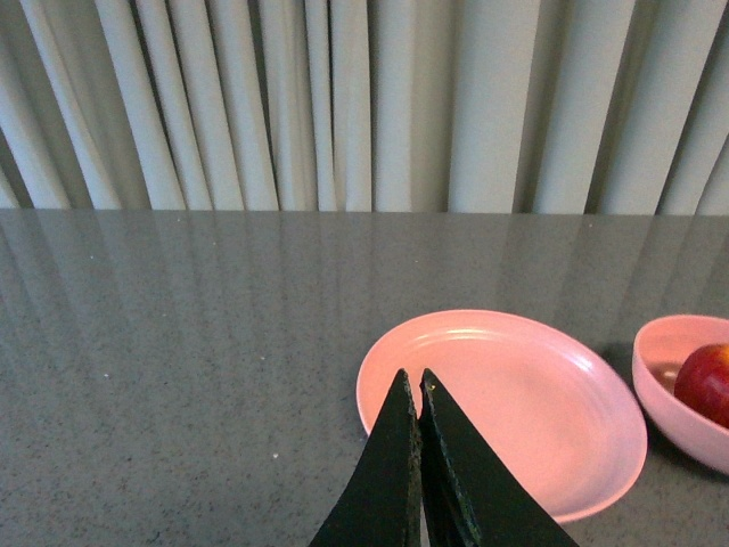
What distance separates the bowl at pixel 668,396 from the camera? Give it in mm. Approx. 277 millimetres.
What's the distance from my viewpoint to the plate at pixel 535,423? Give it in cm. Approx. 32.5 centimetres.
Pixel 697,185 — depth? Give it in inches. Approx. 25.4 inches.
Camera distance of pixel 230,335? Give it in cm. Approx. 42.4 centimetres.
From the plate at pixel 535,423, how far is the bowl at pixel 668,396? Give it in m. Approx. 0.086 metres.
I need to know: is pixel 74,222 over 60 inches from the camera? Nope.
